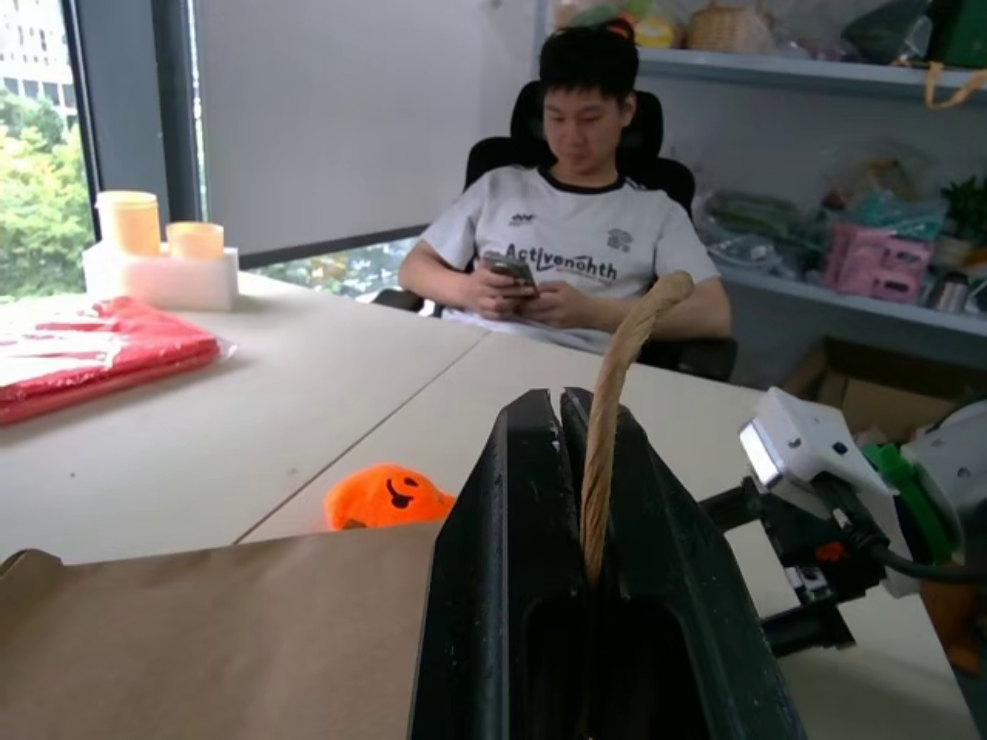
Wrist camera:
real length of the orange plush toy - 6.9 cm.
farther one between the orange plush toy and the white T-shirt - The white T-shirt.
